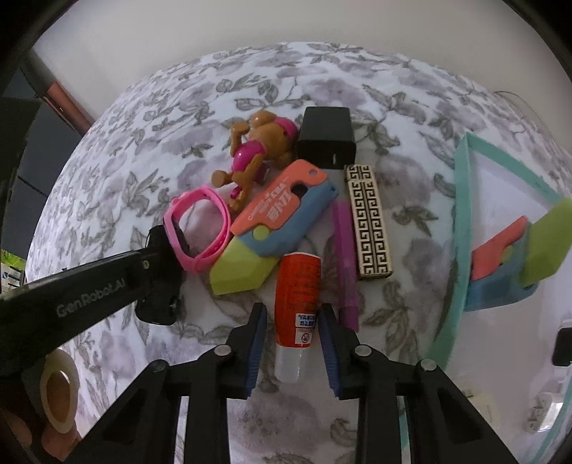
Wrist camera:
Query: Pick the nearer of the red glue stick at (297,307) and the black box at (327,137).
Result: The red glue stick.
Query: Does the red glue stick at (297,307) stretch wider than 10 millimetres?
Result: Yes.
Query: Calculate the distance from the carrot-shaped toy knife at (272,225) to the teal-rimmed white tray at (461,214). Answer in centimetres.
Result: 13.1 centimetres.
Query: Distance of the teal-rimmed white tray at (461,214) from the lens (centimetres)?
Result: 11.7 centimetres.
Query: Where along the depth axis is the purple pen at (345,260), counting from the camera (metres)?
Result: 0.123 metres.
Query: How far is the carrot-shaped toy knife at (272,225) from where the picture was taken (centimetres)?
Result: 13.3 centimetres.
